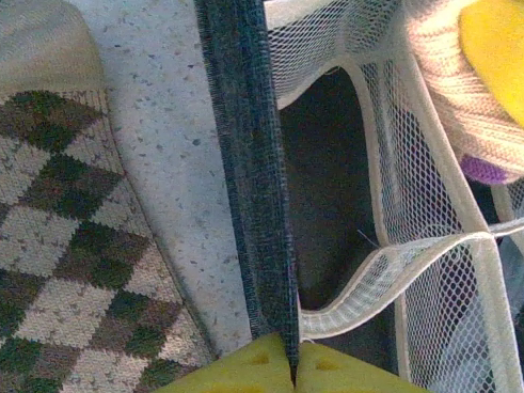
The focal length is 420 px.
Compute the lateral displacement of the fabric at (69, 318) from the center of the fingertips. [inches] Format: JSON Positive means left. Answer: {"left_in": 3.2}
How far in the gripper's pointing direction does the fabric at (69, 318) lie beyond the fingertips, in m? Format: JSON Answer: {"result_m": 0.045}
